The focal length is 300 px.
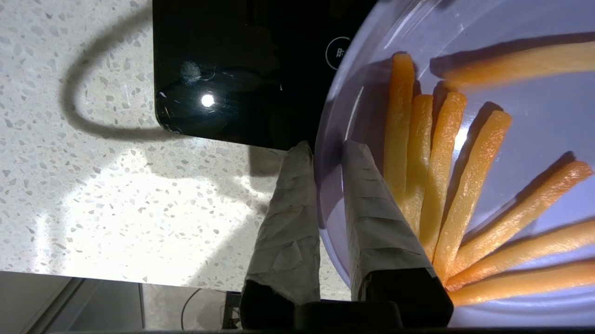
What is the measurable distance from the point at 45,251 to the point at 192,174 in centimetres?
10.4

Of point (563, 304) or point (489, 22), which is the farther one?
point (563, 304)

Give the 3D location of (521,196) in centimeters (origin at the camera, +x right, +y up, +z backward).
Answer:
(11.3, -1.3, -15.2)

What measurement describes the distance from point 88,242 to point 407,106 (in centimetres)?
18.3

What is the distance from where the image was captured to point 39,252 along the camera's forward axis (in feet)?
0.561

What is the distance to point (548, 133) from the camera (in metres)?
0.141

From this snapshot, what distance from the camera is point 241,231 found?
168mm

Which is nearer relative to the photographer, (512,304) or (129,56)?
(129,56)

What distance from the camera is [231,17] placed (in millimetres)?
116

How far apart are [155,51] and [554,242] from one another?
216mm

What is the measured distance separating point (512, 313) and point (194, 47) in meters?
0.217

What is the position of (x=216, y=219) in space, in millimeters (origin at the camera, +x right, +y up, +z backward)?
(-45, -27, -164)

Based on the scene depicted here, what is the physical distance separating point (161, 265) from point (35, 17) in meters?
0.134

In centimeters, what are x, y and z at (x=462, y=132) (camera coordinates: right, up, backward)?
(7.7, 1.8, -14.1)

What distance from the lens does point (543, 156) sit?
0.476ft

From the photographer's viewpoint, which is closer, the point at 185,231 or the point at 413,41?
the point at 413,41

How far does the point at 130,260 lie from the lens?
0.577 ft

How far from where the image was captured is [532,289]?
0.165 metres

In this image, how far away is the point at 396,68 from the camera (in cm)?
12.7

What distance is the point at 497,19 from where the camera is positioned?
4.72 inches

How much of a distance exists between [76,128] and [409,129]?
6.00 inches
